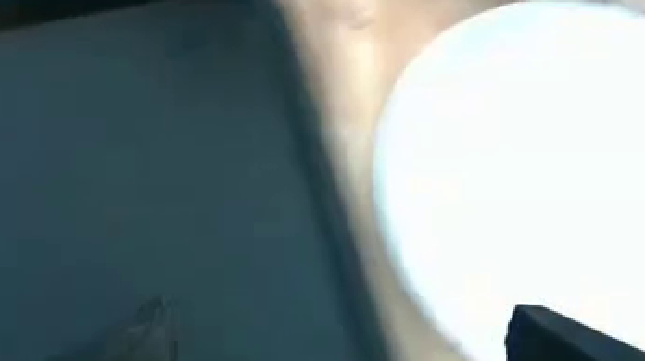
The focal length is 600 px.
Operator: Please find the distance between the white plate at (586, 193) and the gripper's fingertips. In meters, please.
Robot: About 0.387 m
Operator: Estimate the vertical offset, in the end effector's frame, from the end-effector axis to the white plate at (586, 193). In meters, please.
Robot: Down: 0.074 m
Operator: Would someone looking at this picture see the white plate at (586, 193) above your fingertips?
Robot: Yes
